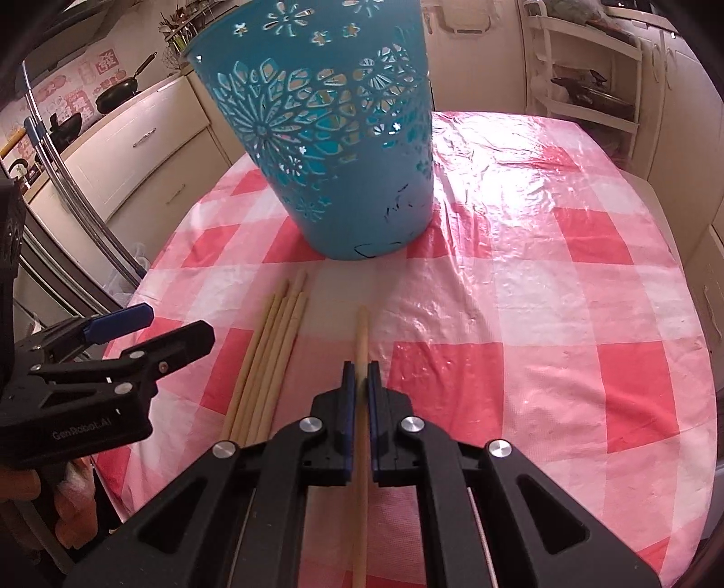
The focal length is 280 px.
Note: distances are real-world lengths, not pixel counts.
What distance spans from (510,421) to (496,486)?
0.055 metres

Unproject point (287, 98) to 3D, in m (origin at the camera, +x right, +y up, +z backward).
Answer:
(-0.030, 0.082, -0.088)

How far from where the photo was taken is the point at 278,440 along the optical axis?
0.231 ft

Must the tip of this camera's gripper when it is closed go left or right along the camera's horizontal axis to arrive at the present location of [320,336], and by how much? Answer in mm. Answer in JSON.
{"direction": "left", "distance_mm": 24}

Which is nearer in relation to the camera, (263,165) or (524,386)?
(524,386)

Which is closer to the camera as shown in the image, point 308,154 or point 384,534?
point 384,534

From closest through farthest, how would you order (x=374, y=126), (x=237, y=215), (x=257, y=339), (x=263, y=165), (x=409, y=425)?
1. (x=409, y=425)
2. (x=374, y=126)
3. (x=263, y=165)
4. (x=257, y=339)
5. (x=237, y=215)

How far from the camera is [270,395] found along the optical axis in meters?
0.135

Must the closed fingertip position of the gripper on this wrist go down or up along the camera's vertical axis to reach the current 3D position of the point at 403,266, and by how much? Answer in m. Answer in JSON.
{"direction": "up", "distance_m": 0.059}

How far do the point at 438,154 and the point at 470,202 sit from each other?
0.086 metres

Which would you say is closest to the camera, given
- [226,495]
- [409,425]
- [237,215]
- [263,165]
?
[226,495]

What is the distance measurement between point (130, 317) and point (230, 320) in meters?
0.079

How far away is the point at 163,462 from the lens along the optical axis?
0.120 metres

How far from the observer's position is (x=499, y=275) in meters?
0.144

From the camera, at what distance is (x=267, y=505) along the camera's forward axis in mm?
48

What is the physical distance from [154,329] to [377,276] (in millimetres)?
197

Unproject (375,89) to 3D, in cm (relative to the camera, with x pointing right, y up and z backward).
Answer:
(0.6, 8.9, -9.2)

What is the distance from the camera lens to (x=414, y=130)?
0.119m

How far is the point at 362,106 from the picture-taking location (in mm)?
96

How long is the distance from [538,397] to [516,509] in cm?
7.3

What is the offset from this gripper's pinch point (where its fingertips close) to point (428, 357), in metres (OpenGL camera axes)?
(0.031, 0.010, 0.000)

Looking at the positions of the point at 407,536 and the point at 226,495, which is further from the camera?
the point at 407,536

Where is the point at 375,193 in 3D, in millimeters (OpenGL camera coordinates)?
(7, 57, -137)

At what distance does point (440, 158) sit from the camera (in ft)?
0.760

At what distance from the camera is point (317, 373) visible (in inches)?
5.47

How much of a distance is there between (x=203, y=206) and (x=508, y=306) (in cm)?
35.0

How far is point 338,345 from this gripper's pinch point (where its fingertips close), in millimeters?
25
